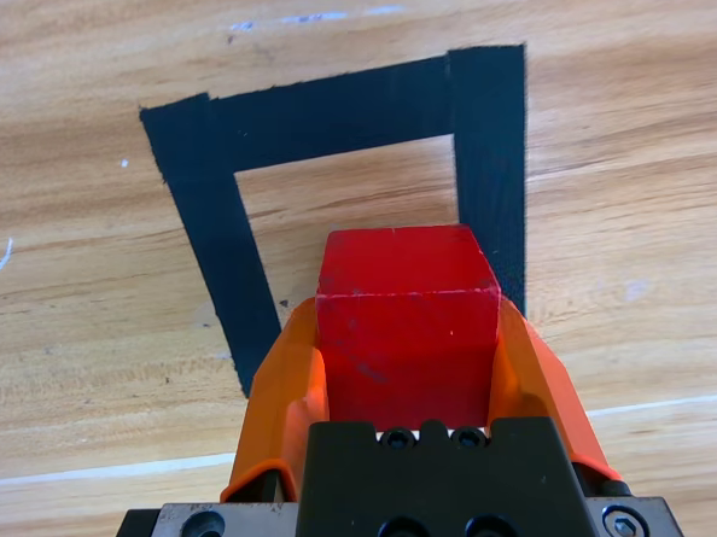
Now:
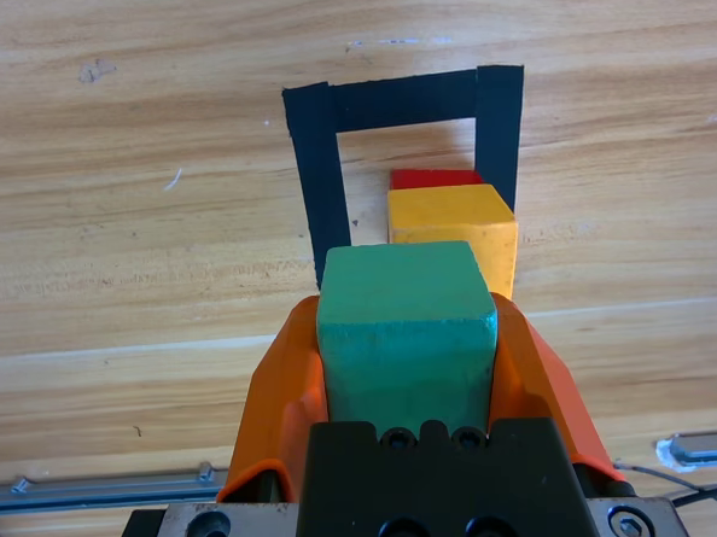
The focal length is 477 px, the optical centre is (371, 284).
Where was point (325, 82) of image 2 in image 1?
[204, 94]
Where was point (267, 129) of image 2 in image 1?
[127, 174]
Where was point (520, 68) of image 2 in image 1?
[519, 48]
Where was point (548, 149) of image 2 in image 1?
[575, 176]
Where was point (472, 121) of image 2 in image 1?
[448, 140]
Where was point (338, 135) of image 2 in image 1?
[238, 176]
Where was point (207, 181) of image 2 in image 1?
[53, 255]
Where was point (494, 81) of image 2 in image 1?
[477, 73]
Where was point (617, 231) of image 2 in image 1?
[688, 293]
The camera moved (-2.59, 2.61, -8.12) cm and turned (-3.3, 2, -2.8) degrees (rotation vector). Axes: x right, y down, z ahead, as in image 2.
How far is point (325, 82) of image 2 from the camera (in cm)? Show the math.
Match in image 1: (204, 94)
Lens distortion: small
Without the rotation = (204, 94) rotated by (3.3, -2, 2.8) degrees = (191, 50)
Parallax in x = 191 - 325 = -134 px
Pixels from centre = 191 - 371 = -180 px
Depth = (focal length * move right - pixels from centre * move ahead) / parallax = (477 * (-2.59) - (-180) * (-8.12)) / (-134) = (-1235.43 - 1461.6) / (-134) = -2697.03 / (-134) = 20.1 cm
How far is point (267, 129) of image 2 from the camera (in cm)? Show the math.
Match in image 1: (127, 174)
Lens distortion: small
Without the rotation = (127, 174) rotated by (3.3, -2, 2.8) degrees = (108, 130)
Parallax in x = 108 - 267 = -159 px
Pixels from centre = 108 - 371 = -263 px
Depth = (focal length * move right - pixels from centre * move ahead) / parallax = (477 * (-2.59) - (-263) * (-8.12)) / (-159) = (-1235.43 - 2135.56) / (-159) = -3370.99 / (-159) = 21.2 cm
